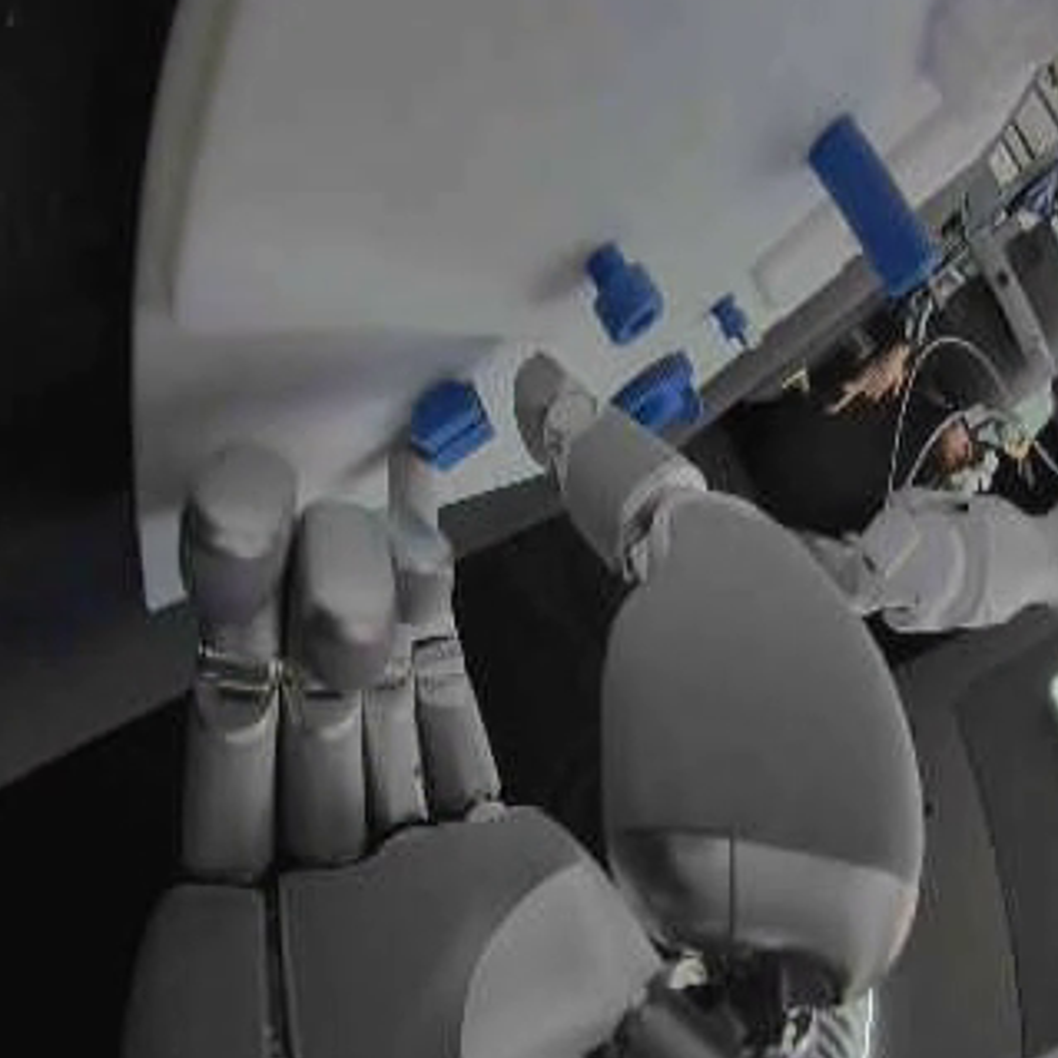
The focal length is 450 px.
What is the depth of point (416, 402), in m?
0.122
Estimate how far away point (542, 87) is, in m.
0.042
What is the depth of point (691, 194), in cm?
8.0
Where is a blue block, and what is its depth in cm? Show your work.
Pixel: (449, 422)
Opposite edges: (412, 446), (479, 401)
Size in the image = sqrt((479 - 412)**2 + (446 - 401)**2) = 81 px
True size ~ 2.1 cm
Distance from the camera = focal length * true size / size in the image = 450 * 2.1 / 81 = 11.7 cm
